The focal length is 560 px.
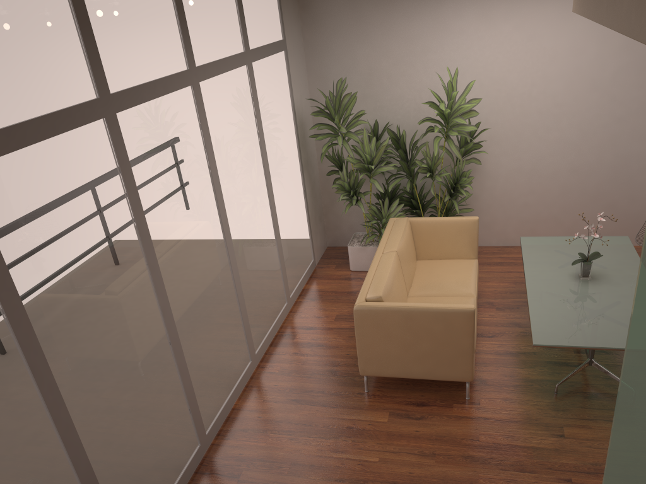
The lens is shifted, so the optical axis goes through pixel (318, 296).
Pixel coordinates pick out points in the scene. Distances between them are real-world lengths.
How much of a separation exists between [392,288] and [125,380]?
6.90 feet

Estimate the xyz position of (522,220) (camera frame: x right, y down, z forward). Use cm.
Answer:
(231, -86, 632)

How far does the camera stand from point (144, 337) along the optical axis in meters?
3.27

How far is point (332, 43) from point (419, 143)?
1413 mm

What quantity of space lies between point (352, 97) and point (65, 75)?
3437mm

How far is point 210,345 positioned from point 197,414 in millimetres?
503

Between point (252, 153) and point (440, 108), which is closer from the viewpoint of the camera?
point (252, 153)

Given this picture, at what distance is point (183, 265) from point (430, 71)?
3.66 meters

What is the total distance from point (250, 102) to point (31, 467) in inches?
131

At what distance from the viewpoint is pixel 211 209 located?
4.05 m

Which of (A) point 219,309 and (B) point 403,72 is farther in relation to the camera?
(B) point 403,72

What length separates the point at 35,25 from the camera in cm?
243

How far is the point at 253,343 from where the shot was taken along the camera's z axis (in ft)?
15.9

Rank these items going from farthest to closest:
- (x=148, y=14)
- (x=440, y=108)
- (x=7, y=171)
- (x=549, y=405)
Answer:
(x=440, y=108)
(x=549, y=405)
(x=148, y=14)
(x=7, y=171)

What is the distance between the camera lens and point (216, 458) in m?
3.99

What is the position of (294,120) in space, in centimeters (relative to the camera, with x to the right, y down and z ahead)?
(-25, -182, 576)

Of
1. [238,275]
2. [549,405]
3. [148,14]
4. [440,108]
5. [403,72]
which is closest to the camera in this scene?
[148,14]

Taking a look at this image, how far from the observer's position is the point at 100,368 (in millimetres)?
2905

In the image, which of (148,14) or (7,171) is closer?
(7,171)

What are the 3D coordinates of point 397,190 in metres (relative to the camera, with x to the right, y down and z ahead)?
(0.88, -1.18, 6.25)

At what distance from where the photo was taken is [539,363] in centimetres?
451

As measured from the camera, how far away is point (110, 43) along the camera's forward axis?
9.59 ft

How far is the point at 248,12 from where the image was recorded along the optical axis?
15.1 feet
